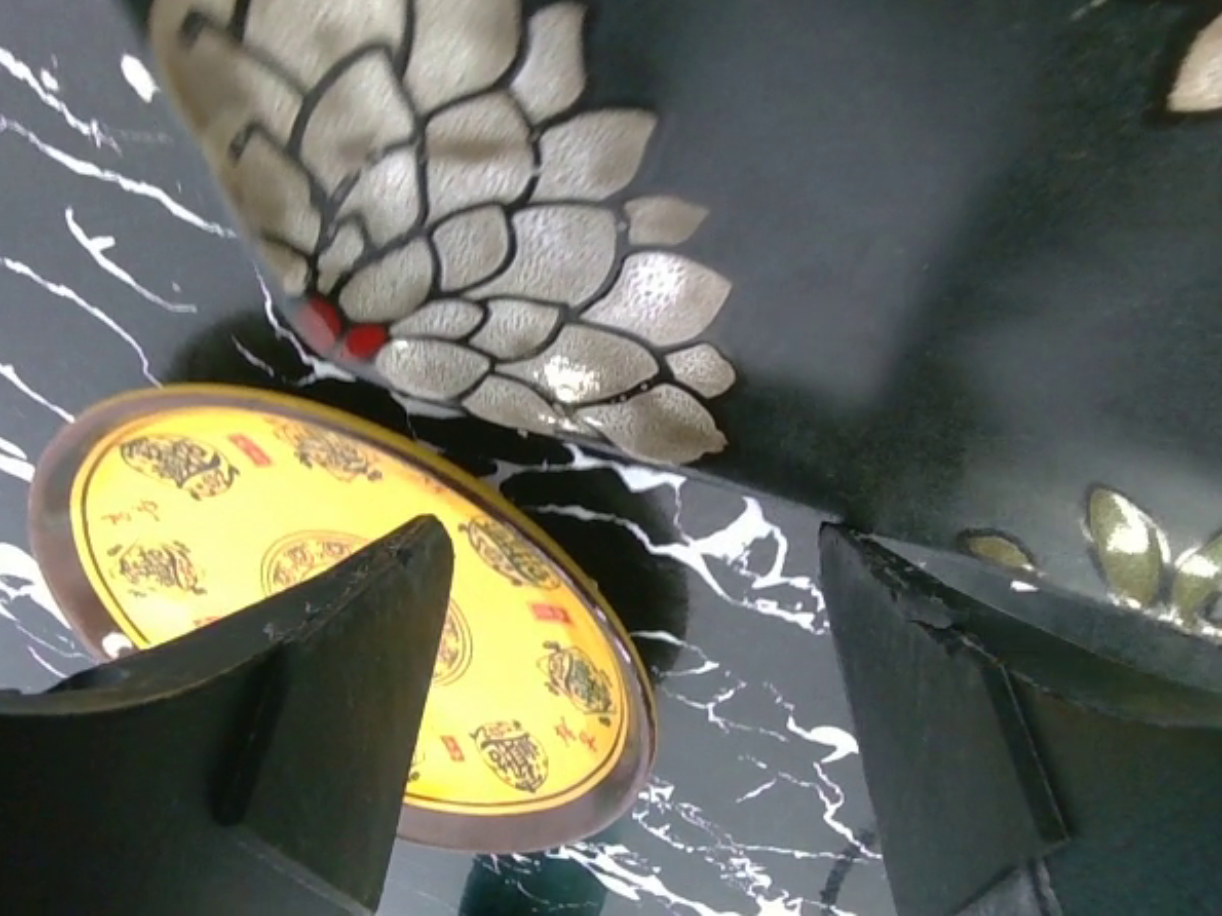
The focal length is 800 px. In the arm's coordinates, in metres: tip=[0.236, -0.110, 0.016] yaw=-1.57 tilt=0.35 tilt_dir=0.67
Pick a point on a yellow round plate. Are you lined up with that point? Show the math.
Yellow round plate: pixel (187, 500)
Spot straight below the gripper: (650, 505)
Error right in the picture ~ -0.108 m
Error up in the picture ~ -0.017 m
Picture right, in the arm's axes = (cos(yaw), sin(yaw)) = (cos(-1.57), sin(-1.57)) = (0.001, -1.000)
Picture up, in the arm's axes = (-sin(yaw), cos(yaw)) = (1.000, 0.001)
Move = error right * picture right + error up * picture up = -0.108 * (0.001, -1.000) + (-0.017) * (1.000, 0.001) = (-0.017, 0.108) m
New position = tip + move = (0.236, -0.110) + (-0.017, 0.108) = (0.219, -0.002) m
Distance to move = sqrt((-0.017)**2 + 0.108**2) = 0.109 m
Lined up (within 0.02 m)? 0.109 >= 0.02, so no
